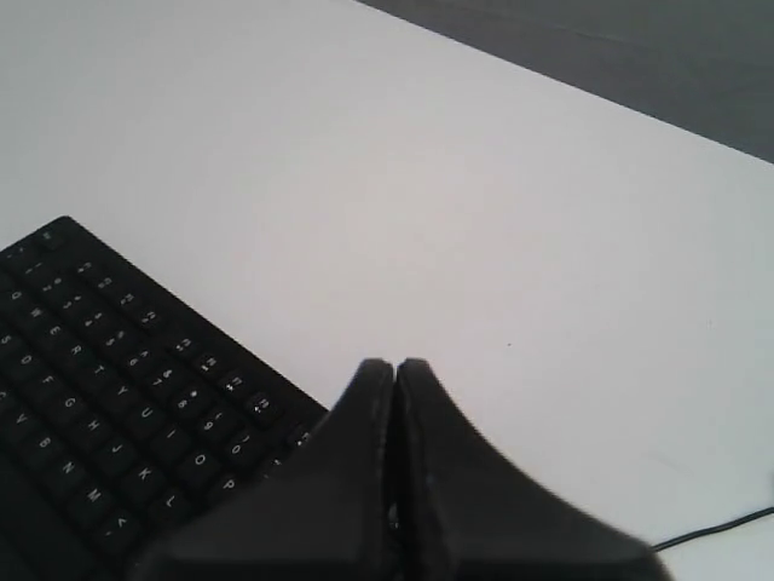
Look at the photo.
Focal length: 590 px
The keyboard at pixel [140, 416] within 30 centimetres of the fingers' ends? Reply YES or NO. YES.
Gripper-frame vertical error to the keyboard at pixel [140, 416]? Down: 9.5 centimetres.
